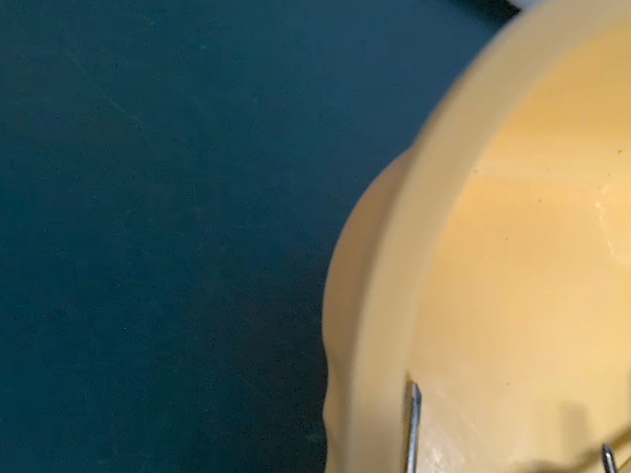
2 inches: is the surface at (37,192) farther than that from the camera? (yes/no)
yes
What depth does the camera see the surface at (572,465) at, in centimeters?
Roughly 13.2 centimeters from the viewpoint.
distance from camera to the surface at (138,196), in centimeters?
I'd say 14.7 centimeters.
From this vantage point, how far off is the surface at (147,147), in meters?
Roughly 0.149 meters.
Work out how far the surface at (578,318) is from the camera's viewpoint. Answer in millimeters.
About 133 millimeters from the camera.
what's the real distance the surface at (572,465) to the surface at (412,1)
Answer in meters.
About 0.147 meters, straight-line.
